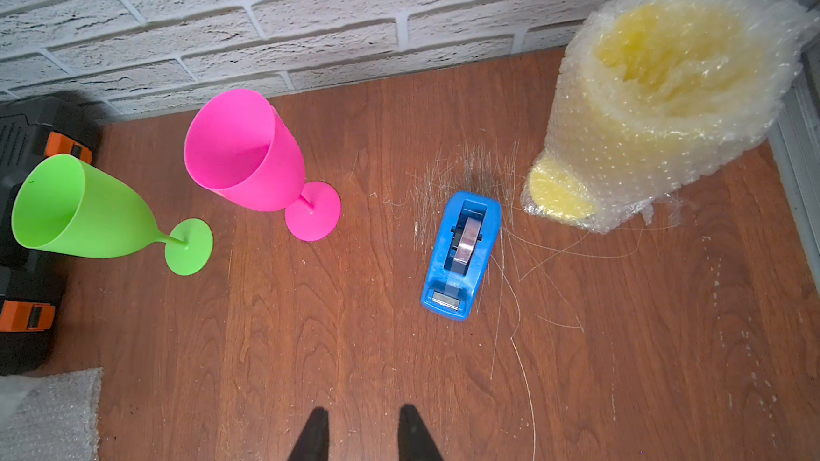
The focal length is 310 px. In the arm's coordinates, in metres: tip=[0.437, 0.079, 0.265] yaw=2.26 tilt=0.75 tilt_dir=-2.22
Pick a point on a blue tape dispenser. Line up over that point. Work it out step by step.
Blue tape dispenser: at (472, 215)
Where the gripper would land: (418, 362)
Gap right in the image ≈ 0.062 m
Gap up in the image ≈ 0.135 m
Image right, in the arm's axes = (cos(yaw), sin(yaw)) = (cos(2.26), sin(2.26)) = (-0.636, 0.772)
Image up, in the arm's axes = (-sin(yaw), cos(yaw)) = (-0.772, -0.636)
Move = gap right * image right + gap up * image up = 0.062 * (-0.636, 0.772) + 0.135 * (-0.772, -0.636) = (-0.144, -0.038) m
Goal = tip + move = (0.437, 0.079) + (-0.144, -0.038) = (0.293, 0.041) m
Distance to move = sqrt((-0.144)^2 + (-0.038)^2) = 0.149 m
Lined up before moving (within 0.02 m)? 0.149 >= 0.02, so no
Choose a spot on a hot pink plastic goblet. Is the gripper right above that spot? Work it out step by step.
Hot pink plastic goblet: at (242, 151)
Where the gripper would land: (418, 362)
Gap right in the image ≈ -0.151 m
Gap up in the image ≈ 0.181 m
Image right, in the arm's axes = (cos(yaw), sin(yaw)) = (cos(2.26), sin(2.26)) = (-0.636, 0.772)
Image up, in the arm's axes = (-sin(yaw), cos(yaw)) = (-0.772, -0.636)
Move = gap right * image right + gap up * image up = -0.151 * (-0.636, 0.772) + 0.181 * (-0.772, -0.636) = (-0.044, -0.232) m
Goal = tip + move = (0.437, 0.079) + (-0.044, -0.232) = (0.393, -0.153) m
Distance to move = sqrt((-0.044)^2 + (-0.232)^2) = 0.236 m
Lined up (within 0.02 m)? 0.236 >= 0.02, so no
